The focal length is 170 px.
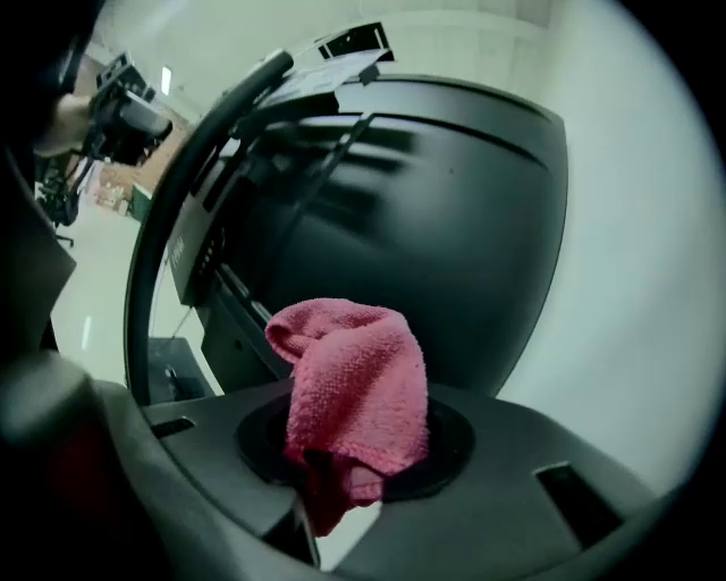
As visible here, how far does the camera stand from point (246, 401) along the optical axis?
0.191ft

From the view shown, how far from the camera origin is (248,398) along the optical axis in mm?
60

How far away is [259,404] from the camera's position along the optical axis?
0.06m

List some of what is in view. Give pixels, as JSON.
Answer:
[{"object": "cloth", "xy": [352, 386]}]

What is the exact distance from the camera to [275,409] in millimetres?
60

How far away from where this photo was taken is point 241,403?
5.6 centimetres
